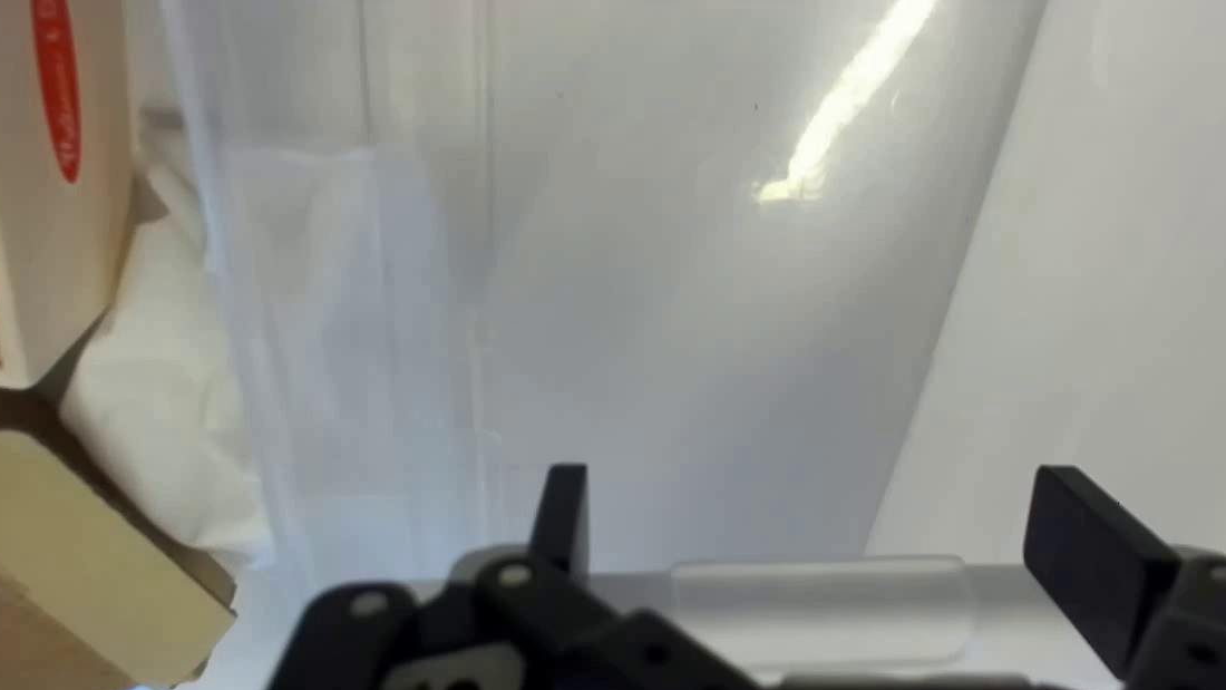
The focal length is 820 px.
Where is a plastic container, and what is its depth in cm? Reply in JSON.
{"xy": [592, 230], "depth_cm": 23.6}
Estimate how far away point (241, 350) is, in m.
0.23
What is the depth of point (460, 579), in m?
0.12
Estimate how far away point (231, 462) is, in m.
0.24
